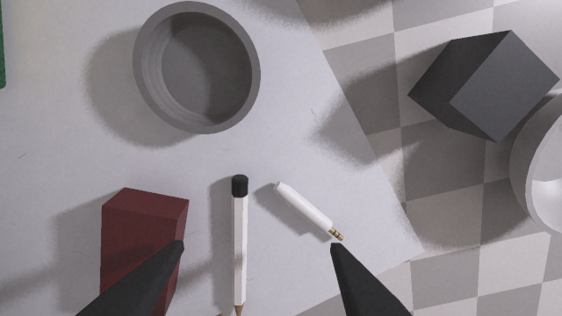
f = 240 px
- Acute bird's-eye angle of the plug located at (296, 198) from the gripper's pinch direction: 42 degrees
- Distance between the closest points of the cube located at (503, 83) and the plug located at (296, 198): 79 mm
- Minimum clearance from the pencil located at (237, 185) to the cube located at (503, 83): 96 mm
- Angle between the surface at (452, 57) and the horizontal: 90 degrees
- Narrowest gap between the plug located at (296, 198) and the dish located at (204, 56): 42 mm
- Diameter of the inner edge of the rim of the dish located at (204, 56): 47 mm
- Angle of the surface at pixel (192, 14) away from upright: 12 degrees
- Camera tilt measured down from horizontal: 70 degrees
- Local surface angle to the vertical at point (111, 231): 90 degrees
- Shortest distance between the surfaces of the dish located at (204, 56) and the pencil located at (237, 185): 28 mm
